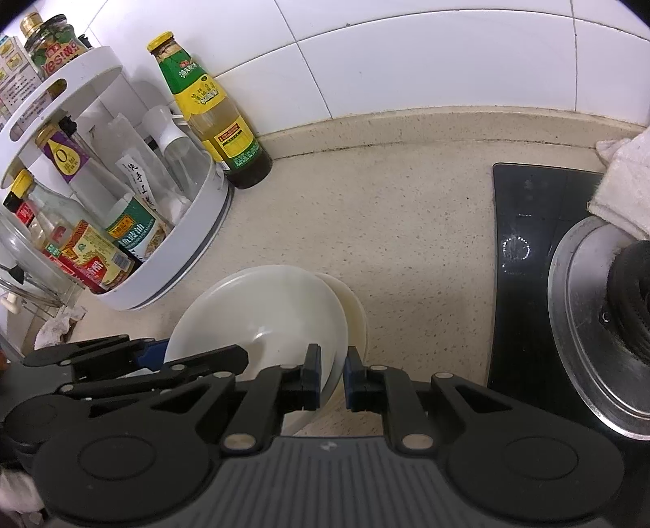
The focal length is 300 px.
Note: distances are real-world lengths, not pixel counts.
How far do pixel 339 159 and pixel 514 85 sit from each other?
0.828ft

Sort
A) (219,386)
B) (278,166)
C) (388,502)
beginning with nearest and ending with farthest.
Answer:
(388,502) → (219,386) → (278,166)

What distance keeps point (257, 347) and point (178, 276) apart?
9.38 inches

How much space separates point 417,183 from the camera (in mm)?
311

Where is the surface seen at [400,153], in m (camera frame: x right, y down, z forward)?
(0.091, -0.163, 0.351)

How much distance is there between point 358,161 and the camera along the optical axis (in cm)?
37.0

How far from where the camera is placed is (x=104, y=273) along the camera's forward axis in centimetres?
32.0

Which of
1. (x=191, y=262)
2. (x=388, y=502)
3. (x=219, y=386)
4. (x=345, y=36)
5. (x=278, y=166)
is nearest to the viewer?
(x=388, y=502)

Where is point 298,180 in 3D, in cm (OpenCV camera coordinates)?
(-4.0, -13.9, 39.4)

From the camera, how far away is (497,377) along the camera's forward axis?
0.176 meters

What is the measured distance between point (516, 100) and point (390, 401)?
0.371 m

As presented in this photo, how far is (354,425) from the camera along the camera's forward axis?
0.201 meters

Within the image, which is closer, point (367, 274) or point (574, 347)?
point (574, 347)

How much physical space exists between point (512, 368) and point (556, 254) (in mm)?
105

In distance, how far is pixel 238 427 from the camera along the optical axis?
61mm

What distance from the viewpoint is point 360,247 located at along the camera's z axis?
289 millimetres

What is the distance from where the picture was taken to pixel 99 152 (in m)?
0.298

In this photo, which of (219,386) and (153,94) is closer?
(219,386)

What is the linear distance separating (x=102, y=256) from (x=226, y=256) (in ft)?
0.562

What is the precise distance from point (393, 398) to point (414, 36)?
0.352 metres

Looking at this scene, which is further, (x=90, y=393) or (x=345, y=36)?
(x=345, y=36)

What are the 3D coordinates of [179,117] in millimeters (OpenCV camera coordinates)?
(-250, -277, 410)

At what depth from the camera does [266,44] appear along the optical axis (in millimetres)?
293
